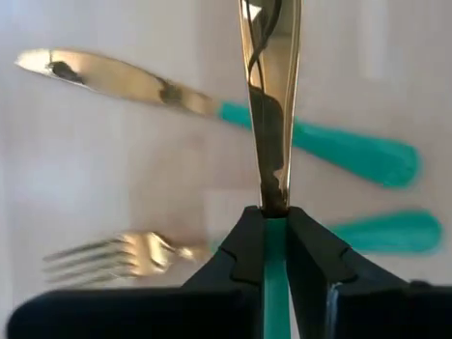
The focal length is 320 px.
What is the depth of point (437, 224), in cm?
14.8
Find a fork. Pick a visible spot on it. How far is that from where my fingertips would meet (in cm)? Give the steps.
Where the fingertips would meet: at (274, 226), depth ≈ 10.9 cm
Fork: at (135, 255), depth ≈ 18.5 cm
Ahead = object depth − fingertip depth = 18.5 − 10.9 = 7.6 cm
Right of the fingertips ≈ -7.4 cm
Down from the fingertips ≈ 3.0 cm
Straight-line distance = √(ahead² + right² + down²) = √(7.6² + (-7.4)² + 3.0²) = 11.0 cm
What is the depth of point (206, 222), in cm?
17.4
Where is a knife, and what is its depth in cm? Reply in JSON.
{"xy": [381, 158], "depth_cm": 15.0}
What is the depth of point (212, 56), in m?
0.165
